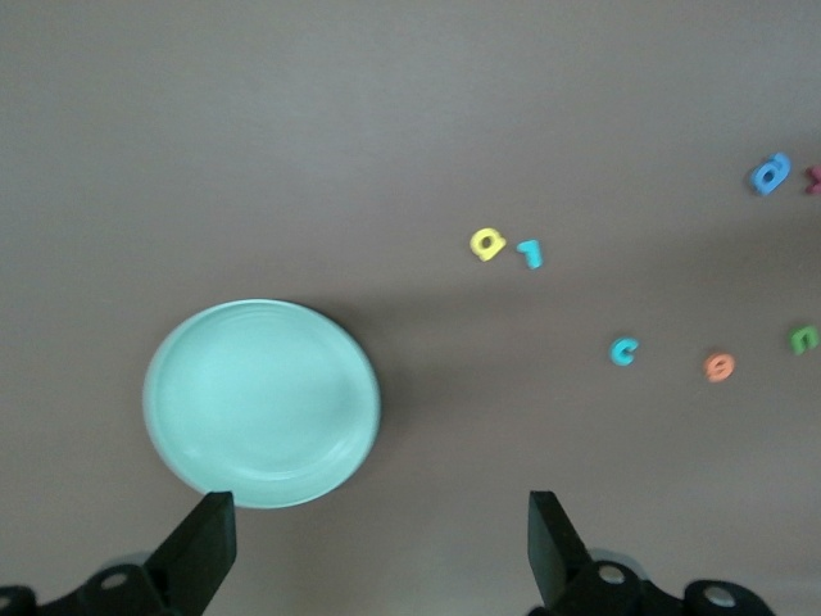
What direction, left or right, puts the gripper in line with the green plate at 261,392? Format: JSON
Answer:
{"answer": "left"}
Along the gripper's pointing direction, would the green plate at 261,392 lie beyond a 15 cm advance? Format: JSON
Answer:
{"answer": true}
